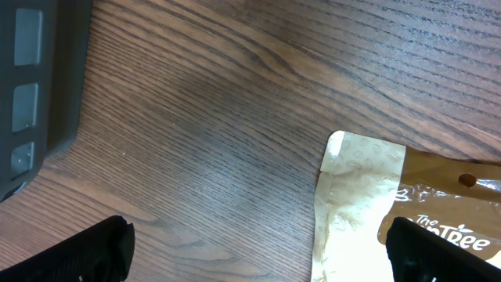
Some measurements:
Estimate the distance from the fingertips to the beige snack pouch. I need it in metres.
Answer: 0.106 meters.
